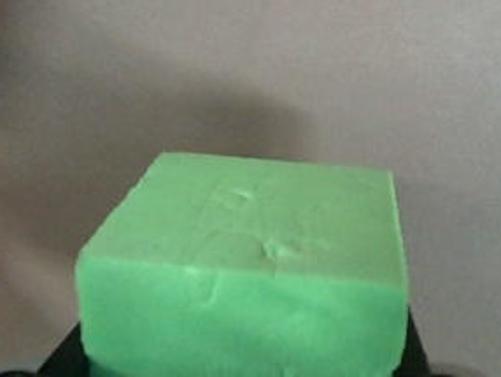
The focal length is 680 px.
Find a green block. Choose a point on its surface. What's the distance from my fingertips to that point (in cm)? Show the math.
Where the fingertips would meet: at (251, 346), depth ≈ 16.4 cm
Green block: at (244, 300), depth ≈ 11.8 cm
Forward = object depth - fingertip depth = 11.8 - 16.4 = -4.6 cm
Right of the fingertips ≈ 0.2 cm
Down from the fingertips ≈ -2.6 cm
Straight-line distance = √(forward² + right² + down²) = √((-4.6)² + 0.2² + (-2.6)²) = 5.3 cm
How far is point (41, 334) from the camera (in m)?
0.230
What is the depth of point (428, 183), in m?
0.220
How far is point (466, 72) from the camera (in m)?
0.213
